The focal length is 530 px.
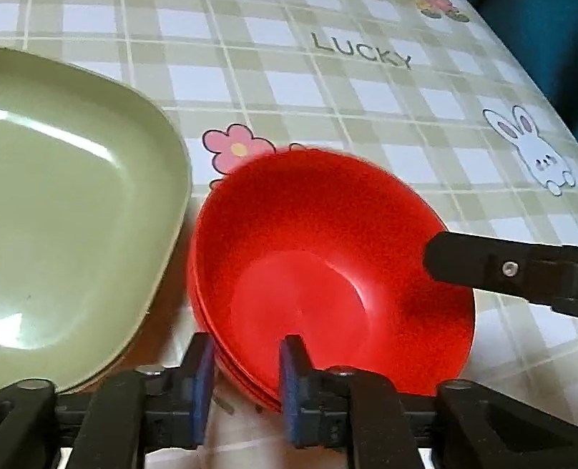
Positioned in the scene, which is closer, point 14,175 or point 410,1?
point 14,175

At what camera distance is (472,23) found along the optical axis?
19.62 inches

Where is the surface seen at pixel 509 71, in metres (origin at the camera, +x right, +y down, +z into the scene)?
(0.213, -0.152, 0.467)

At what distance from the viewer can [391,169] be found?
314 mm

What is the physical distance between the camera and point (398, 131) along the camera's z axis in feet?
1.111

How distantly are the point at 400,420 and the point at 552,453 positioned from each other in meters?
0.026

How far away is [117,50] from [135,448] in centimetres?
26.8

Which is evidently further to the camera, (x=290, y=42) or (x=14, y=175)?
(x=290, y=42)

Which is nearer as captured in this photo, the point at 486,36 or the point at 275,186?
the point at 275,186

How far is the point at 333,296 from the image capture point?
222 millimetres

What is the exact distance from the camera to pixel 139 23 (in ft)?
1.018

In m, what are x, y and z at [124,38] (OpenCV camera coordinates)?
(-0.097, -0.118, 0.298)

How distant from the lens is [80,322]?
19.2cm

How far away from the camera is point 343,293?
224mm

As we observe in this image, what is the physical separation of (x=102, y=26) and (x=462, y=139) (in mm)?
251

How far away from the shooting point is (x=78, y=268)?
201 mm

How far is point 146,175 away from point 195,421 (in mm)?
144

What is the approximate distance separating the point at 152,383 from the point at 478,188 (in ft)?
0.941

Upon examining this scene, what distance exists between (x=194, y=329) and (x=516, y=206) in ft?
0.787

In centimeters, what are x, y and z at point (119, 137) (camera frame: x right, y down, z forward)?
(-7.2, -4.2, 22.2)

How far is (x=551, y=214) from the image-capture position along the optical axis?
35.5cm

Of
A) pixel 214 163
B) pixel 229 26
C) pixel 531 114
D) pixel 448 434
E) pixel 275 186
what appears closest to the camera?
pixel 448 434

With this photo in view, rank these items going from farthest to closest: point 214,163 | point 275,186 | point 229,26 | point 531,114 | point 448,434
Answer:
point 531,114, point 229,26, point 214,163, point 275,186, point 448,434
